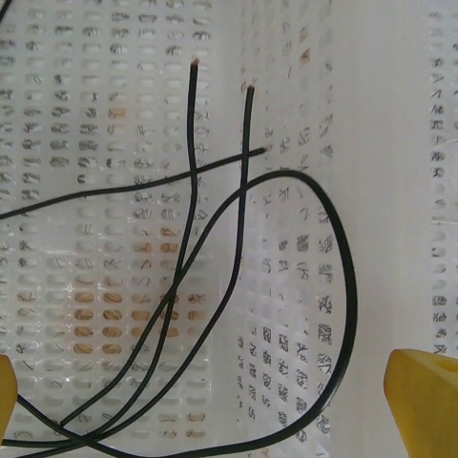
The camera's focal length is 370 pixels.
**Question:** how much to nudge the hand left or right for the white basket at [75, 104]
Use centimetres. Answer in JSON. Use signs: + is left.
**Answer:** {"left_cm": 6.9}

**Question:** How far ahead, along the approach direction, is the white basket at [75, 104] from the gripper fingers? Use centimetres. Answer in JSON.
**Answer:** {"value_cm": 15.2}

